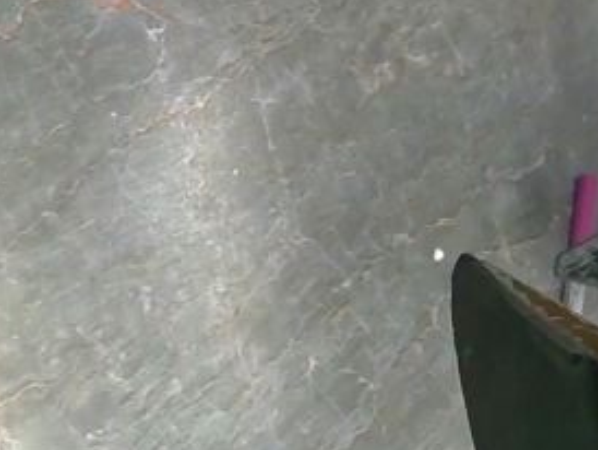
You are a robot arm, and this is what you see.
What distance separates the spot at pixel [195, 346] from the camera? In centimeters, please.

~35.7 cm

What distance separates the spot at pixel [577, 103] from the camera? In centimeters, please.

~53.5 cm

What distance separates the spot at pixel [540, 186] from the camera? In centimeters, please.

~51.0 cm

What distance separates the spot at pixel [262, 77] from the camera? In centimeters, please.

~37.6 cm

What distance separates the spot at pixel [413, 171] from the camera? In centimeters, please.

~44.1 cm

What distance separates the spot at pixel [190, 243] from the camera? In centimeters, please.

~35.4 cm

